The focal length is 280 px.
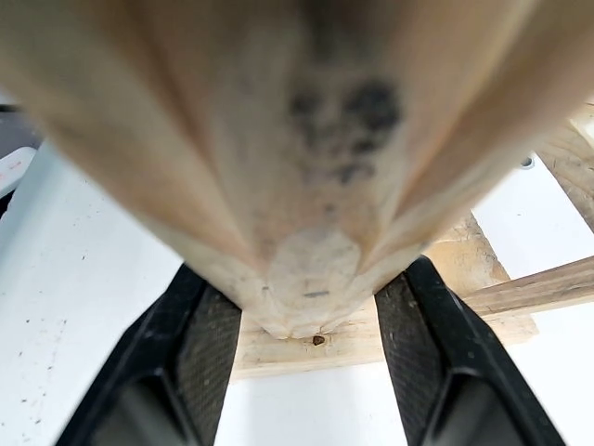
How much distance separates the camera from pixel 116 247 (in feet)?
0.737

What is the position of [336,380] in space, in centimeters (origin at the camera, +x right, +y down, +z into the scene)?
(2.3, 9.9, 19.1)

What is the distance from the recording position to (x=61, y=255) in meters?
0.214

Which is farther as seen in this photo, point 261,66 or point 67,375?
point 67,375

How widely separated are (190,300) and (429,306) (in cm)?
5.2

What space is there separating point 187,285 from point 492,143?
0.064 m

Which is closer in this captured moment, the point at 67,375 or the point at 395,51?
the point at 395,51

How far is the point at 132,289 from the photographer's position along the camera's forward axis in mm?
209

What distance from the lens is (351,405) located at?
185mm

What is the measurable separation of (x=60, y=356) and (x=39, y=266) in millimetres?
73

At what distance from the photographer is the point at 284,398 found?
0.599 feet

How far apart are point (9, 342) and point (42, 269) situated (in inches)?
2.03

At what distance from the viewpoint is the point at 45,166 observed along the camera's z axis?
255 mm

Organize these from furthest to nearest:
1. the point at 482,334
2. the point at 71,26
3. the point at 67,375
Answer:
the point at 67,375 > the point at 482,334 > the point at 71,26

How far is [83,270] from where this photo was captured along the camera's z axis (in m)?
0.211

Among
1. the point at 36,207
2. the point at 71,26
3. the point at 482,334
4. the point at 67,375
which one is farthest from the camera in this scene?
the point at 36,207

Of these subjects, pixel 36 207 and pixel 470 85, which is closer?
pixel 470 85

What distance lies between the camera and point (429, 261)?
7.1 cm

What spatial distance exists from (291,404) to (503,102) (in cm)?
19.5

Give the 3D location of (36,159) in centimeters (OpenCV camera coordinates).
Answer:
(-24.5, -6.8, 25.8)

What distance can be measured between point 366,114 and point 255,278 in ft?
0.135

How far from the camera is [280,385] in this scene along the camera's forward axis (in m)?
0.185

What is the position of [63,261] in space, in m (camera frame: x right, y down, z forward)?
(-0.180, 0.021, 0.212)
